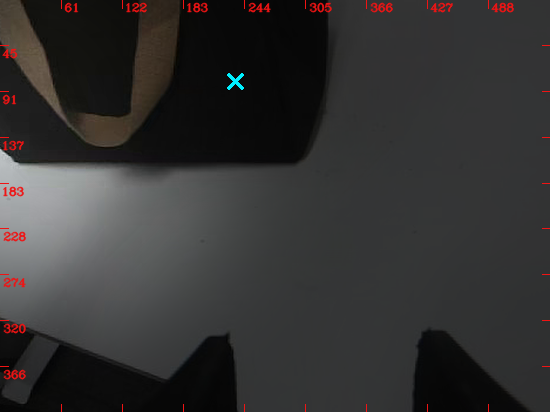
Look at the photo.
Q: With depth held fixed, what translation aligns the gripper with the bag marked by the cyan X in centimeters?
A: left 5.3 centimeters; up 2.4 centimeters
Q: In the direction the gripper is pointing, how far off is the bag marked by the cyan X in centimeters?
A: ~28.8 centimeters
